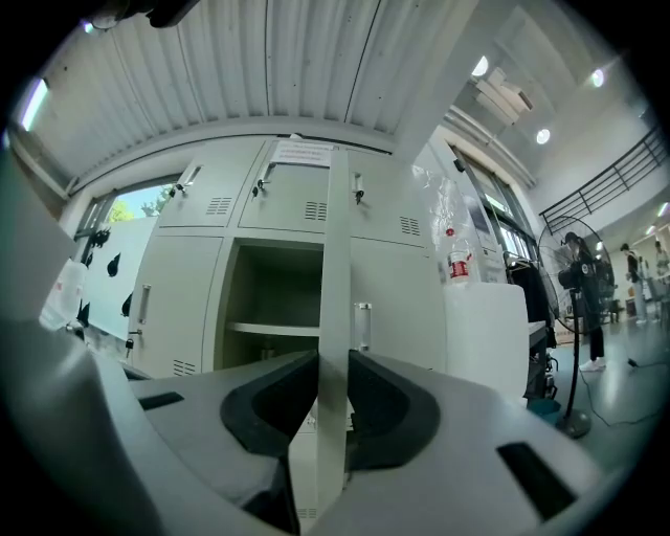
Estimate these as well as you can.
- farther one between the spot at [411, 204] and the spot at [280, 251]: the spot at [411, 204]
- camera-to-spot at [326, 133] distance: 117.2 centimetres
- Euclidean distance the spot at [248, 332] to the spot at [299, 161]: 55.2 centimetres
